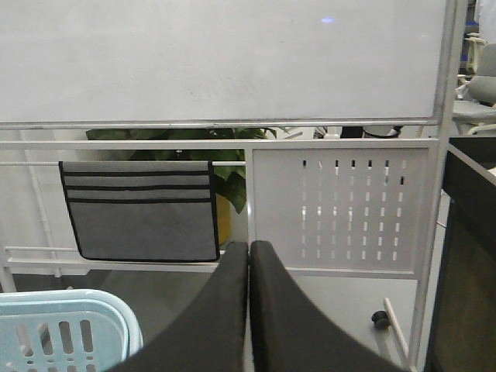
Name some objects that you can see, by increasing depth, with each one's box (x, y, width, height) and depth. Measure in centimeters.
- light blue plastic basket: [0, 290, 143, 82], 36.9 cm
- whiteboard: [0, 0, 449, 122], 90.5 cm
- white metal pegboard: [253, 147, 178, 128], 96.8 cm
- black round knob: [371, 311, 20, 19], 134.7 cm

